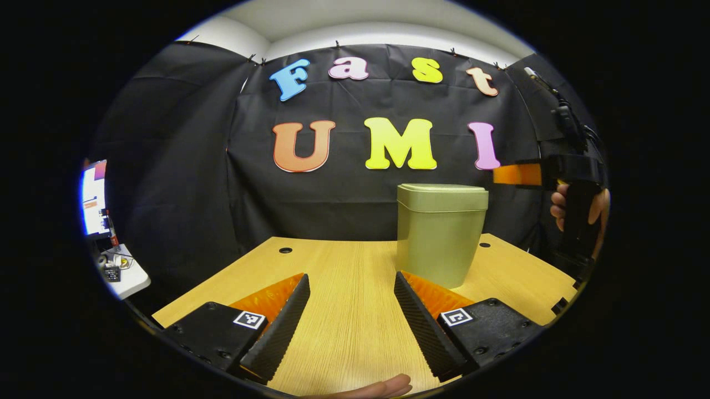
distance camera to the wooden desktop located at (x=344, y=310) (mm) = 327
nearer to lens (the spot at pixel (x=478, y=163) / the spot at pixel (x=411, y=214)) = spot at pixel (x=411, y=214)
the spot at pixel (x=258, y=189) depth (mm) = 794
